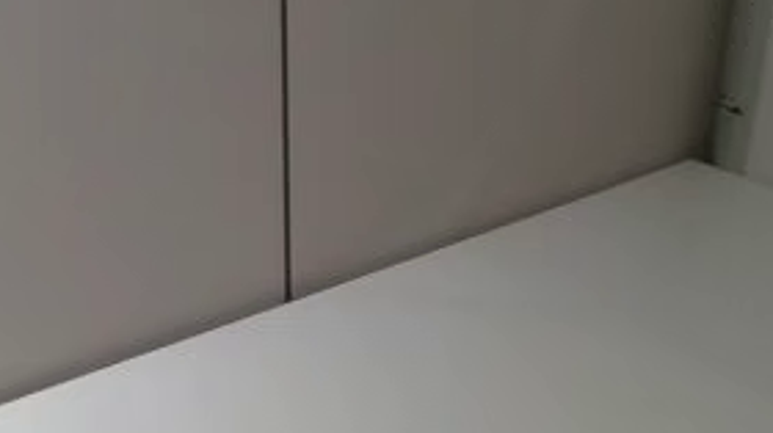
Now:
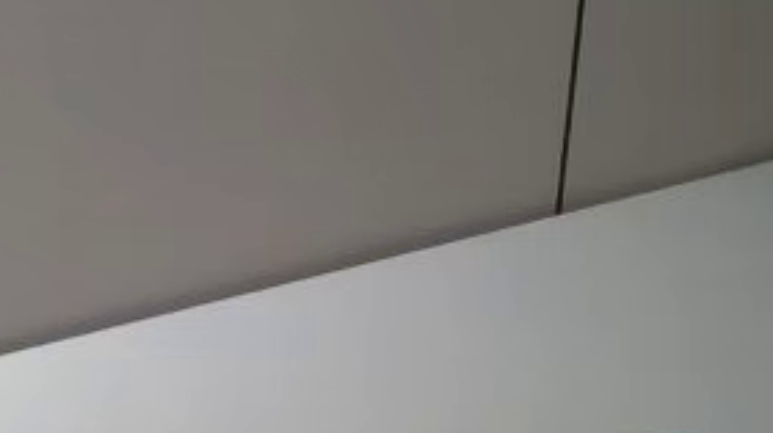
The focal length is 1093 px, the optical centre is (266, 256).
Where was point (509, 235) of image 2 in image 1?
[239, 328]
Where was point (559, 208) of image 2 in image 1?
[288, 294]
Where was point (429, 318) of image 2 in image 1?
[161, 420]
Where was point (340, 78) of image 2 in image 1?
[52, 187]
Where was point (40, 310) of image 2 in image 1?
out of view
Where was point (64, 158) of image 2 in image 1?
out of view
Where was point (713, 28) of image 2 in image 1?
[413, 115]
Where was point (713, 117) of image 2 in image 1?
[423, 197]
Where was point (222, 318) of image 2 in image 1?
out of view
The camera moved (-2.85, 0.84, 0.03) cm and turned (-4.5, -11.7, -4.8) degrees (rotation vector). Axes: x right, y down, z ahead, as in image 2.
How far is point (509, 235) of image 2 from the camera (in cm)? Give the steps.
In image 1: (239, 328)
Lens distortion: small
Corrected for the turn = (239, 328) rotated by (4.5, 11.7, 4.8) degrees = (462, 249)
Parallax in x = 462 - 509 = -47 px
Pixels from centre = 462 - 266 = 196 px
Depth = (focal length · move right - pixels from centre · move ahead) / parallax = (1093 · (-2.85) - 196 · 0.03) / (-47) = (-3115.05 - 5.88) / (-47) = -3120.93 / (-47) = 66.4 cm
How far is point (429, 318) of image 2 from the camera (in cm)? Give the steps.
In image 1: (161, 420)
Lens distortion: small
Corrected for the turn = (161, 420) rotated by (4.5, 11.7, 4.8) degrees = (375, 333)
Parallax in x = 375 - 429 = -54 px
Pixels from centre = 375 - 266 = 109 px
Depth = (focal length · move right - pixels from centre · move ahead) / parallax = (1093 · (-2.85) - 109 · 0.03) / (-54) = (-3115.05 - 3.27) / (-54) = -3118.32 / (-54) = 57.7 cm
